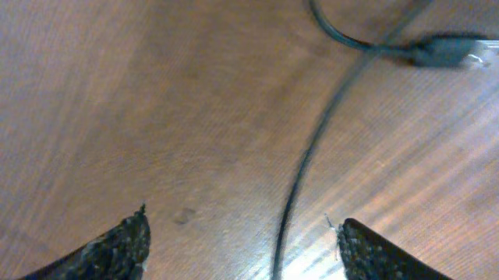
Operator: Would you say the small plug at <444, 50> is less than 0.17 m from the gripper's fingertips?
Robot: Yes.
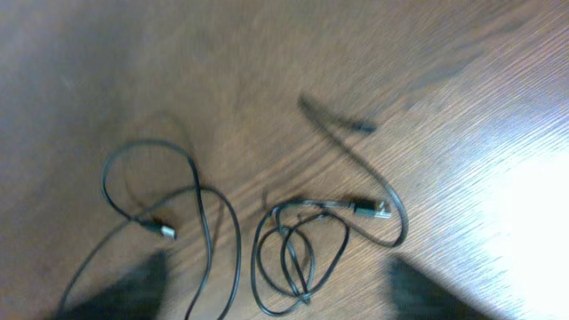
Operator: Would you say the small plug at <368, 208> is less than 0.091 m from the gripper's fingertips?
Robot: No.
